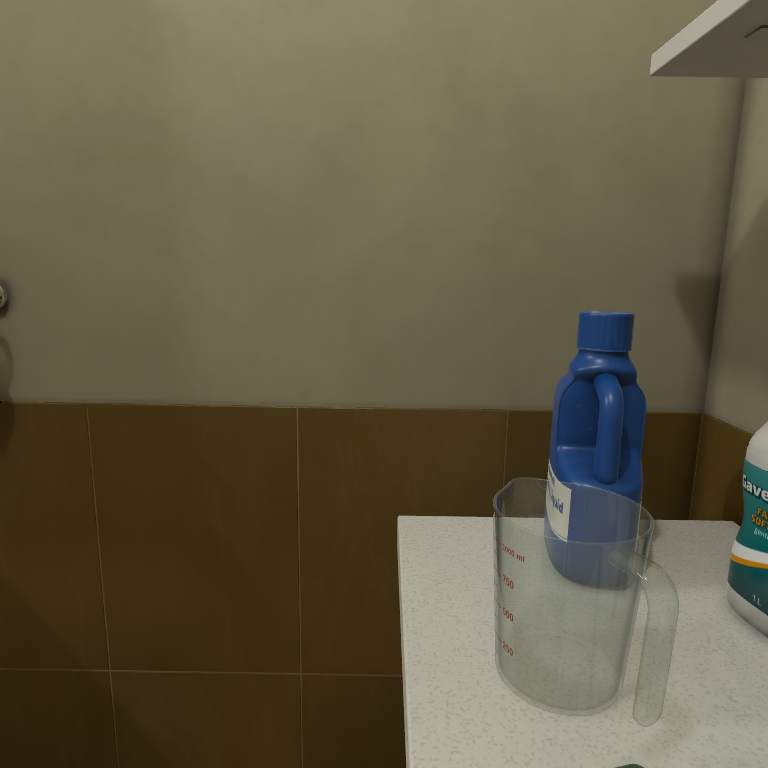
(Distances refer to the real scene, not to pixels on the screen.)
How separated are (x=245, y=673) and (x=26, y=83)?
949mm

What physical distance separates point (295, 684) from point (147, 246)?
741 millimetres

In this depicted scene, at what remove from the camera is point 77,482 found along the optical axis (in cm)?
87.9

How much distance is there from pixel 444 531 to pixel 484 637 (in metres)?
0.216

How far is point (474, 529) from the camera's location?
0.732 metres

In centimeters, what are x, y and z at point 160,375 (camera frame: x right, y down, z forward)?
(-33.7, -1.3, 85.0)

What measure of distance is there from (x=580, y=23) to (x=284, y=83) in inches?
16.01

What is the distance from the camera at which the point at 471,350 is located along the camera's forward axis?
0.841 m

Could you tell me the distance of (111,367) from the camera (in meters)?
0.848

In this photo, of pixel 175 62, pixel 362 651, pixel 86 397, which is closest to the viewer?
pixel 175 62

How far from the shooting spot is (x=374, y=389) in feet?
2.798

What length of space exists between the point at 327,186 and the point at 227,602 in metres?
0.670

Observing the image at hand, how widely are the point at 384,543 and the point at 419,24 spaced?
2.466 ft

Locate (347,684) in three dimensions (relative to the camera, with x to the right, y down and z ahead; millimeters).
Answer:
(-61, 505, 946)

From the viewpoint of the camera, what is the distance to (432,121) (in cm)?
78.0

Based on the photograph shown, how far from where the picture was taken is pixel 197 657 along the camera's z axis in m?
0.938

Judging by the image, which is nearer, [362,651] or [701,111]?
[701,111]

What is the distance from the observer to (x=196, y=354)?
84.4 cm

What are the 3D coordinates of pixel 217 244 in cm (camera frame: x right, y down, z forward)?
(-24.0, -20.1, 81.3)

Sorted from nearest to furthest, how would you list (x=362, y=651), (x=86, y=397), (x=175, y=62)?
(x=175, y=62), (x=86, y=397), (x=362, y=651)

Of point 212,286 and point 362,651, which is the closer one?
point 212,286

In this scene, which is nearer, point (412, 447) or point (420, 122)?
point (420, 122)

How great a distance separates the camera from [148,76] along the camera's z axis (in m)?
0.770
